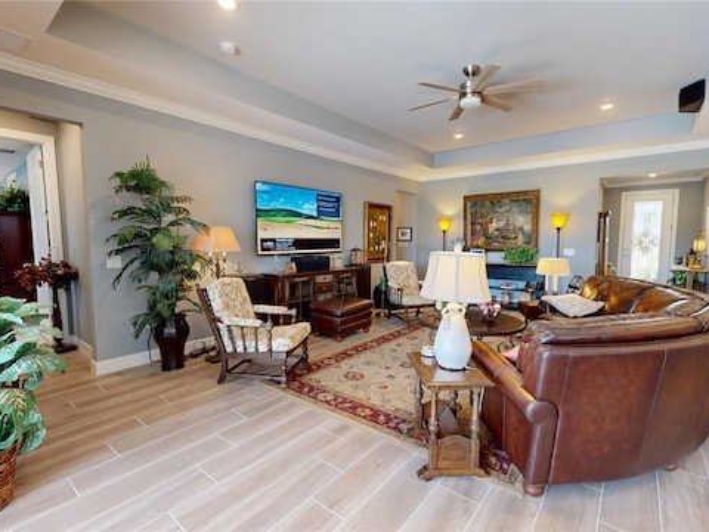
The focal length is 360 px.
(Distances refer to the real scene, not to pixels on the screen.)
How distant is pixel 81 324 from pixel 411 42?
15.0 feet

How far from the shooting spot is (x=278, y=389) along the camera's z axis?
128 inches

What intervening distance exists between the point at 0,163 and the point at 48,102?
176 inches

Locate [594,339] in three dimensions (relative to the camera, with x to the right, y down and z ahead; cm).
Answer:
(115, 35, 170)

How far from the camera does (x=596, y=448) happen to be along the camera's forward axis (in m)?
1.79

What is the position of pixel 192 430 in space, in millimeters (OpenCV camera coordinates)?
(-1148, 1171, 2562)

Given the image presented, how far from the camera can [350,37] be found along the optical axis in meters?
2.93

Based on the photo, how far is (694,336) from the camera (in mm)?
1830

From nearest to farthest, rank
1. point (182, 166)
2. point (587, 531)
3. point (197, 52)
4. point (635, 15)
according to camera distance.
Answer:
point (587, 531) < point (635, 15) < point (197, 52) < point (182, 166)

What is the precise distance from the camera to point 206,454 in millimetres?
2292

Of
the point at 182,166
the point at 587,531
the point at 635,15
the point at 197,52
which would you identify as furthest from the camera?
the point at 182,166

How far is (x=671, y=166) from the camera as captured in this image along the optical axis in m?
5.27

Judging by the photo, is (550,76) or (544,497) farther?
(550,76)

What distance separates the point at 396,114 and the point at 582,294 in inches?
134

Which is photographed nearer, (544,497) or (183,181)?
(544,497)

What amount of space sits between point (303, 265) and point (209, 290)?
1.97 metres

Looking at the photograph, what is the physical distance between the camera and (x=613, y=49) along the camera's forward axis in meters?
3.06

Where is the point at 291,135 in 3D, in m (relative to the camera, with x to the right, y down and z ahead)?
(-0.85, -1.78, 4.87)

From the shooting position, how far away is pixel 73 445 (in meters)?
2.38

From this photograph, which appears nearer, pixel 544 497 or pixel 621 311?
pixel 544 497

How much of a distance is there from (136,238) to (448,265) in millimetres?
3086

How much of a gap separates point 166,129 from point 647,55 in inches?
185

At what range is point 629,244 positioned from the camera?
781 cm
